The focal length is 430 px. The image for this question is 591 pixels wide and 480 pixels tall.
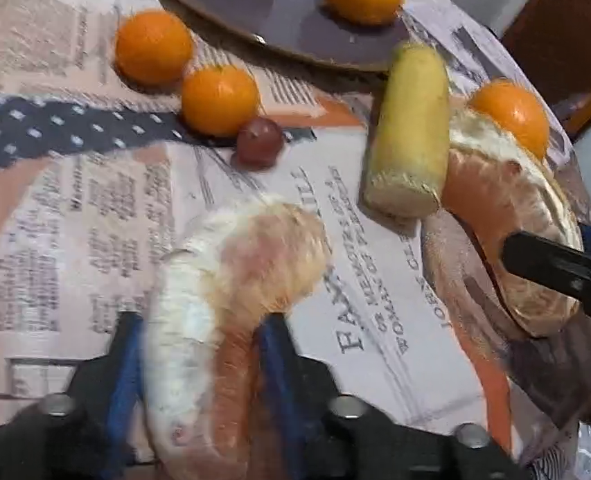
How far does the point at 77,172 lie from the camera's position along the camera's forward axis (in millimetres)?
131

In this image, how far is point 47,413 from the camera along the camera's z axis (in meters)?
0.066

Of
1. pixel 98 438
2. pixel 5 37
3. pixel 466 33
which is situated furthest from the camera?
pixel 466 33

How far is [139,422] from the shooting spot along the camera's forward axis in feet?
0.345

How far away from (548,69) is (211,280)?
2.380 m

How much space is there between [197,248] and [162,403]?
4.5 cm

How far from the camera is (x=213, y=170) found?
0.538 feet

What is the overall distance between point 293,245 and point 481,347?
9.8cm

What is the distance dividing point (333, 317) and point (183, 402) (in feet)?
0.226

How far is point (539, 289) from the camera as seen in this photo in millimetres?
177

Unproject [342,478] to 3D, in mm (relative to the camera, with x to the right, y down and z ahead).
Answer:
(10, 42, 68)

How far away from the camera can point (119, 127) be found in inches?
6.02

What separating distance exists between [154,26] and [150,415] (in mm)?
153

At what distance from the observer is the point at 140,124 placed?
160mm

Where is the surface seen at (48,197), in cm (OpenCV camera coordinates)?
(-7.9, -1.4, 12.1)

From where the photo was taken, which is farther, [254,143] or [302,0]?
[302,0]

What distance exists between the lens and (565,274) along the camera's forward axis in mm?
148

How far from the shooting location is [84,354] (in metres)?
0.106

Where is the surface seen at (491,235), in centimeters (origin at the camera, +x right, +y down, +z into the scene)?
(10.1, -0.1, 20.2)

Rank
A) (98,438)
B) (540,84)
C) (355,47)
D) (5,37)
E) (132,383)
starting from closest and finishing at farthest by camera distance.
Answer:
(98,438) → (132,383) → (5,37) → (355,47) → (540,84)

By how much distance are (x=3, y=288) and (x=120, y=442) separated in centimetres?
6.8

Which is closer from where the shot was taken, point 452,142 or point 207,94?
point 207,94
